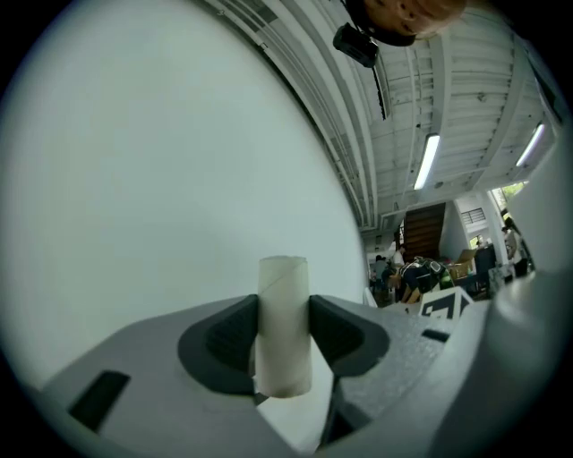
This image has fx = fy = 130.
The spot at (211, 298) or the spot at (279, 291): which one is nearer the camera?
A) the spot at (211, 298)
B) the spot at (279, 291)
B
Can you see whether the spot at (393, 214) or the spot at (232, 116) is farther from the camera?
A) the spot at (232, 116)
B) the spot at (393, 214)
B
Can you tell how far the spot at (211, 296) is from the camera?
A) 989 mm
B) 319 mm
C) 182 mm
D) 562 mm
C
distance the spot at (161, 251) and the spot at (211, 296)
A) 99 mm
B) 64 mm
A
Let me know whether the spot at (298, 156) is farther from the camera than 200 mm.
A) Yes
B) No
A
Distance of the spot at (161, 251) from camera < 300 mm?
A) No
B) Yes
B
